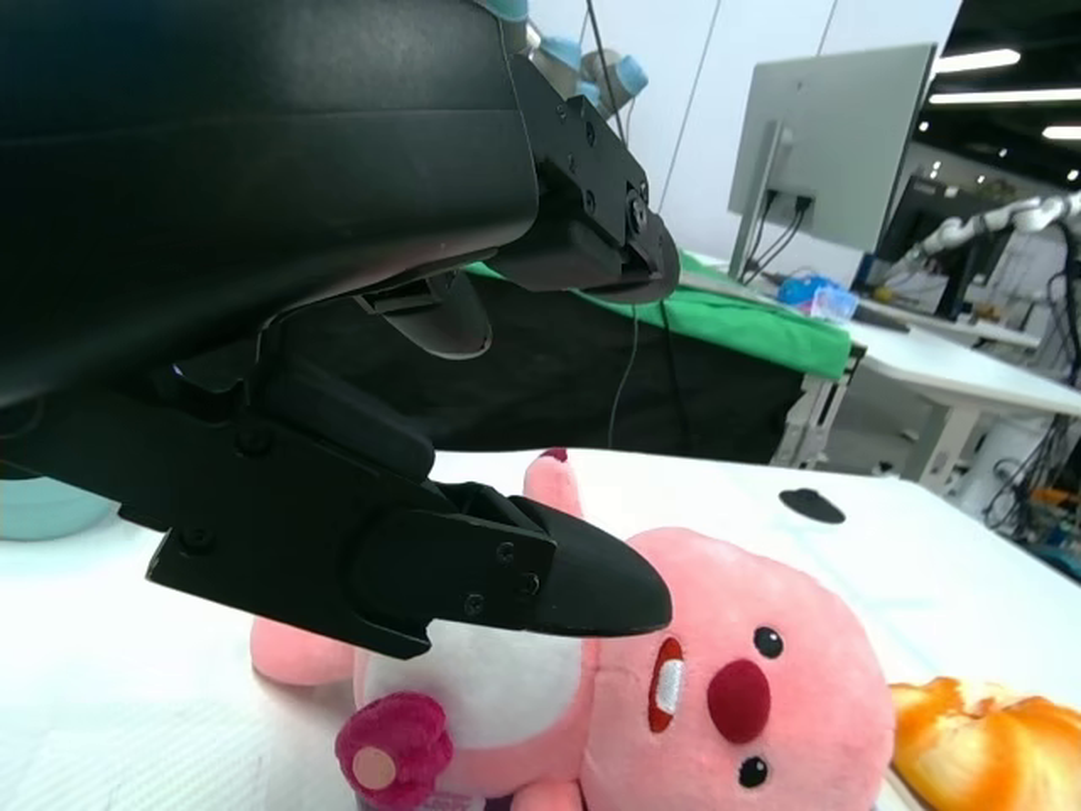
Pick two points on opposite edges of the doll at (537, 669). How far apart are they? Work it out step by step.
Real size ≈ 23.6 cm
Edges: (257, 669), (880, 669)
Size in the image = 880 − 257 = 623 px
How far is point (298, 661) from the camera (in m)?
0.268
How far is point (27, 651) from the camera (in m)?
0.254
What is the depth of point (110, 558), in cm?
31.5
